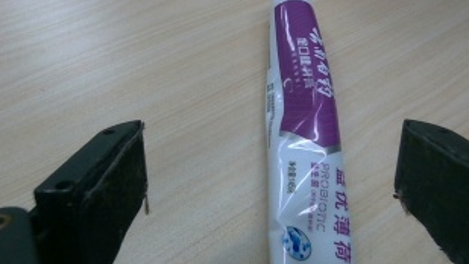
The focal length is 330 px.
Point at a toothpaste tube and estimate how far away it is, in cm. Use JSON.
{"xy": [308, 219], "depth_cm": 12.9}
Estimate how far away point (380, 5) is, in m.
0.261
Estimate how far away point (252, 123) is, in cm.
18.5
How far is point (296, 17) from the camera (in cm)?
20.3
